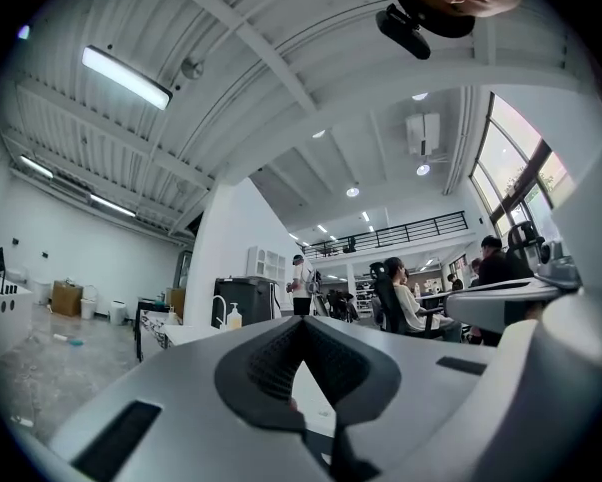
(1) Quick one: the spot at (x=198, y=176) or the spot at (x=433, y=220), which is farther out from the camera?
A) the spot at (x=198, y=176)
B) the spot at (x=433, y=220)
Solution: B)
(2) Quick one: the spot at (x=361, y=171) or the spot at (x=192, y=159), which is farther out from the camera?
A) the spot at (x=361, y=171)
B) the spot at (x=192, y=159)
Solution: A)
(3) Quick one: the spot at (x=376, y=126) or the spot at (x=253, y=141), which is farther out from the camera?
A) the spot at (x=253, y=141)
B) the spot at (x=376, y=126)
Solution: B)
(4) The spot at (x=265, y=300) is how far from the camera?
A) 3.28 metres
B) 0.74 metres
C) 1.56 metres
Solution: C)
(5) How far is the spot at (x=361, y=171) located from the spot at (x=376, y=126)?
A) 2.22 metres
B) 4.55 metres
C) 9.30 metres
D) 19.01 metres
Solution: A)
(6) How much is the distance from the spot at (x=192, y=159) to the spot at (x=433, y=220)?
A) 3.79 metres
B) 5.51 metres
C) 8.01 metres
D) 11.63 metres
Solution: C)
